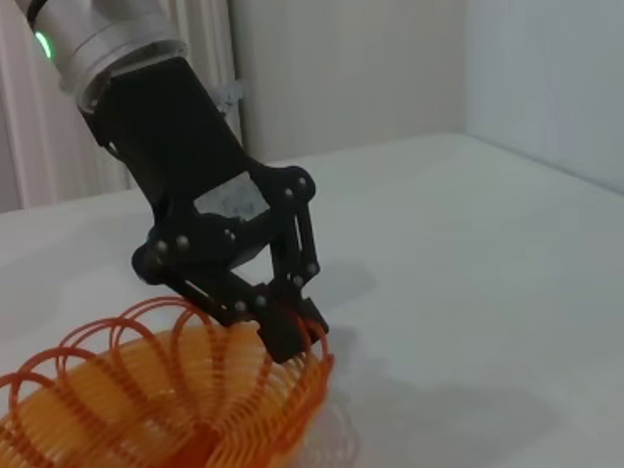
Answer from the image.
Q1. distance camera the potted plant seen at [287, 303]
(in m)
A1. not in frame

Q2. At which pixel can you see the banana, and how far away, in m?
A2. banana not visible

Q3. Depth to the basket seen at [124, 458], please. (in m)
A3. about 0.430 m

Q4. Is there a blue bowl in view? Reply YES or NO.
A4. NO

